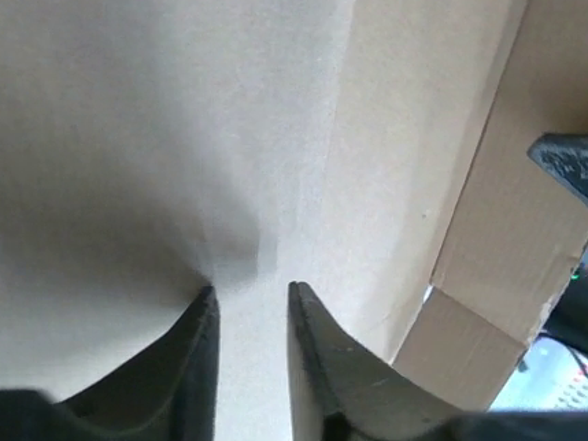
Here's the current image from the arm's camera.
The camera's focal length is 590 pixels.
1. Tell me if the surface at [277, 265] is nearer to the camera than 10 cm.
No
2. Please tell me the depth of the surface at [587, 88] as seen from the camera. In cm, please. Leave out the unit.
22.0
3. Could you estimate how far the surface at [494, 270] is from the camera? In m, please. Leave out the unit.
0.303
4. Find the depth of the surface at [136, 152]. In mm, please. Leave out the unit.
126
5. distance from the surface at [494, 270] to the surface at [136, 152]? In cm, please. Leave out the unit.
22.6
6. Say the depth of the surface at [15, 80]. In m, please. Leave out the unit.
0.097
